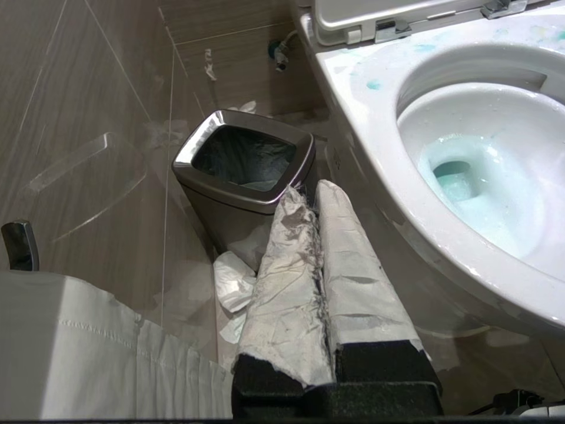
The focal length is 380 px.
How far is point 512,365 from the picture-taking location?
24.88 inches

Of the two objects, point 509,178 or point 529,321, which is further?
point 509,178

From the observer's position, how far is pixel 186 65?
39.14 inches

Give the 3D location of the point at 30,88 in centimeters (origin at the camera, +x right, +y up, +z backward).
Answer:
(-21.2, 10.4, -32.4)

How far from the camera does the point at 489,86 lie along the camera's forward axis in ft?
1.876

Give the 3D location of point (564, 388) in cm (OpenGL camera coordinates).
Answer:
(44.1, -27.6, -60.6)

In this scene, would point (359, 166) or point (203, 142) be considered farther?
point (203, 142)

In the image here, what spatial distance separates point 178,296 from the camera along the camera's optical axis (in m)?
0.560

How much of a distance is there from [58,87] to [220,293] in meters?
0.491

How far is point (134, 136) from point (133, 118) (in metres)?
0.033

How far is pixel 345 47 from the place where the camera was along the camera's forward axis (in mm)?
583

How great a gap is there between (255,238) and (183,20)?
570 millimetres

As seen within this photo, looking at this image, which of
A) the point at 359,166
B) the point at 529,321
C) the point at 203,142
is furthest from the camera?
the point at 203,142

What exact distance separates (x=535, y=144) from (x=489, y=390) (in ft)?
1.277

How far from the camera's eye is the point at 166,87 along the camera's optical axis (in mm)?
798

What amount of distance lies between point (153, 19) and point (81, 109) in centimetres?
49.5

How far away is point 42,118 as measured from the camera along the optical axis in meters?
0.331

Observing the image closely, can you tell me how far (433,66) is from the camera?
1.788 ft

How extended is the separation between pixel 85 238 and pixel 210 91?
789mm

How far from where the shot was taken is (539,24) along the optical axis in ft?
1.762

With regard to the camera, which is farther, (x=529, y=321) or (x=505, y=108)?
(x=505, y=108)

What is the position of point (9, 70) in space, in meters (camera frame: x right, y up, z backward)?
(-0.216, 0.112, -0.305)

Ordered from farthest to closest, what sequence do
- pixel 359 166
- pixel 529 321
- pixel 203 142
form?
pixel 203 142 → pixel 359 166 → pixel 529 321
